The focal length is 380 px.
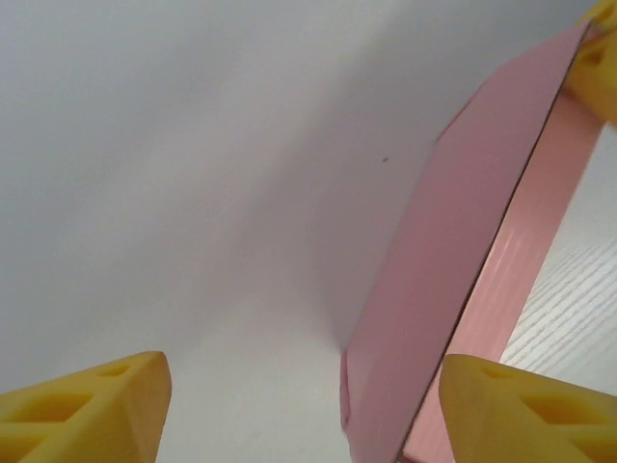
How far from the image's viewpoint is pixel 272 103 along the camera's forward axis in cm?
25.4

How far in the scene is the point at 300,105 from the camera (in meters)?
0.252

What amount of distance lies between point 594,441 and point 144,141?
0.275 meters

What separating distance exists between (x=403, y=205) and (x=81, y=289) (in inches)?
8.96

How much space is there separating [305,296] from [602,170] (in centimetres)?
19.7

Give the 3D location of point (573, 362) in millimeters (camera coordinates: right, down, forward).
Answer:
(160, 78, 224)

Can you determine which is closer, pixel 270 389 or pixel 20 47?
pixel 270 389

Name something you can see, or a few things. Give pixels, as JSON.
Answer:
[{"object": "pink paper box", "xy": [463, 241]}]

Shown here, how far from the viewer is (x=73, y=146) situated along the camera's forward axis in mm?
268

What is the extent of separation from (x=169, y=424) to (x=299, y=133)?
21.3 cm

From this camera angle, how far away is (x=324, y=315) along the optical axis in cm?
24.3

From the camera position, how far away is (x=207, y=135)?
0.845ft

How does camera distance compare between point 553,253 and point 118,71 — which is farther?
point 118,71

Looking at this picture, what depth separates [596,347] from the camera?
22.3cm

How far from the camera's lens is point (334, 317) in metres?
0.242

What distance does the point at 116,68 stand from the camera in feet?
0.876

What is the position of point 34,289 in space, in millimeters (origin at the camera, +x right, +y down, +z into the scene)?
(-193, 41, 266)

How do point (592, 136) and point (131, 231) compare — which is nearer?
point (592, 136)
